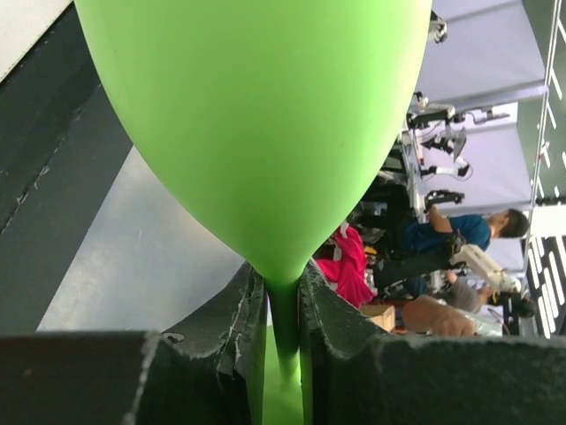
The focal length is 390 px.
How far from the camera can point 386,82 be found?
71 mm

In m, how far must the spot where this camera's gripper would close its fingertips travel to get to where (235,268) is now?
0.482

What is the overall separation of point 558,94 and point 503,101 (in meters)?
1.680

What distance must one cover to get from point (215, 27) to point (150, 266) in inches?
16.82

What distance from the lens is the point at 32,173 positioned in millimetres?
335

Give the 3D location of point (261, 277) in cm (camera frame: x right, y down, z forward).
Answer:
(-0.6, 1.9, 11.3)

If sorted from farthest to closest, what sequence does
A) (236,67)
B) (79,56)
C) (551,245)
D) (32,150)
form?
1. (551,245)
2. (79,56)
3. (32,150)
4. (236,67)

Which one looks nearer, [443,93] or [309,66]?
[309,66]

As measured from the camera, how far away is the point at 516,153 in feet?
10.826

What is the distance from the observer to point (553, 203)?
4.145m

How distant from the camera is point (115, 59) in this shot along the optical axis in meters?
0.070

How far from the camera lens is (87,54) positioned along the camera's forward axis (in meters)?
0.397

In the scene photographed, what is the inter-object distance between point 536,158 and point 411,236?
1486 millimetres

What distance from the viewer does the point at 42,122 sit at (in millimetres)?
347

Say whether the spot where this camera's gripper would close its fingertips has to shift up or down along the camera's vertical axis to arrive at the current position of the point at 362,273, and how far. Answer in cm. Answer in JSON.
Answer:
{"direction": "down", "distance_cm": 13.1}

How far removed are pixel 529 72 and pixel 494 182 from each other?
126.1cm

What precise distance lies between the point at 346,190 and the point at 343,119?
1.7cm

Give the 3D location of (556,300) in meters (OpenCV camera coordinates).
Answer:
(3.327, 1.070, 4.555)

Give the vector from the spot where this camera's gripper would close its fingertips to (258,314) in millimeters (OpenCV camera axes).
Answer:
(-6, 5, -56)

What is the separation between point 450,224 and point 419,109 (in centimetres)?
87.9

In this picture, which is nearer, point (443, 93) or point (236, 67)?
point (236, 67)

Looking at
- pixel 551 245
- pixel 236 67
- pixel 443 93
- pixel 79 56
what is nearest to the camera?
pixel 236 67

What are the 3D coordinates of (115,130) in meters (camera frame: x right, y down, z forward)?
(-0.184, -0.090, 0.422)

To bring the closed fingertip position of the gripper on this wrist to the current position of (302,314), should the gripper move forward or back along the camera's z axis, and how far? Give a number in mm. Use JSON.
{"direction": "back", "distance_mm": 49}

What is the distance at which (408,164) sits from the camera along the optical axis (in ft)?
8.629

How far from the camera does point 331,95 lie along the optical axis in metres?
0.067
